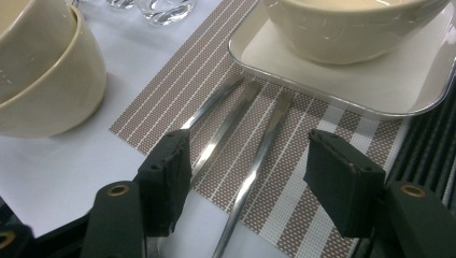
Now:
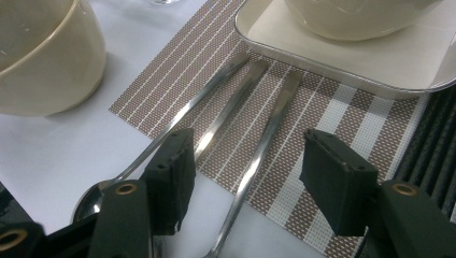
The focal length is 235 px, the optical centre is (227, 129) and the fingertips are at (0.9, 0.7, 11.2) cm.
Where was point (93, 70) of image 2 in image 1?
[93, 93]
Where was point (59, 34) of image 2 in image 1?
[63, 62]
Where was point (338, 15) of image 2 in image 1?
[322, 41]
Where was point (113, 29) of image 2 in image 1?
[113, 50]
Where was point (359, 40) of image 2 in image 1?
[347, 63]
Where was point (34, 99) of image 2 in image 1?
[39, 122]
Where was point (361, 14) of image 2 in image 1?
[345, 43]
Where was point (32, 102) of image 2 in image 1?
[37, 125]
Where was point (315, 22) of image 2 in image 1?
[303, 47]
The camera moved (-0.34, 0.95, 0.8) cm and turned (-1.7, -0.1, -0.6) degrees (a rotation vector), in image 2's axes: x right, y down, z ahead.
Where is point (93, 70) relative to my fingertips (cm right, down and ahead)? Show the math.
Same point in image 1: (93, 93)
Lens distortion: small
Corrected for the turn = (93, 93) rotated by (1.7, 0.1, 0.6) degrees = (93, 84)
Disparity in y = 84 - 70 = 14 px
Pixels from centre = 84 - 129 = -45 px
Depth = (focal length · move down - pixels from centre · move ahead) / disparity = (235 · 0.95 - (-45) · 0.8) / 14 = (223.25 - (-36)) / 14 = 259.25 / 14 = 18.5 cm
Right of the camera ≈ -10.7 cm
Down from the camera ≈ -4.7 cm
From the fingertips = (right, down, depth) - fingertips = (-10.7, -4.7, 18.5) - (0.9, 0.7, 11.2) = (-11.6, -5.4, 7.3) cm
Between the fingers? no
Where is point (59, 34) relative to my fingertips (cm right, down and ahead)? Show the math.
Same point in image 1: (63, 62)
Lens distortion: small
Corrected for the turn = (63, 62) rotated by (1.7, 0.1, 0.6) degrees = (63, 53)
Disparity in y = 53 - 34 = 19 px
Pixels from centre = 53 - 129 = -76 px
Depth = (focal length · move down - pixels from centre · move ahead) / disparity = (235 · 0.95 - (-76) · 0.8) / 19 = (223.25 - (-60.8)) / 19 = 284.05 / 19 = 15.0 cm
Right of the camera ≈ -10.9 cm
Down from the camera ≈ -6.1 cm
From the fingertips = (right, down, depth) - fingertips = (-10.9, -6.1, 15.0) - (0.9, 0.7, 11.2) = (-11.8, -6.8, 3.8) cm
Between the fingers? no
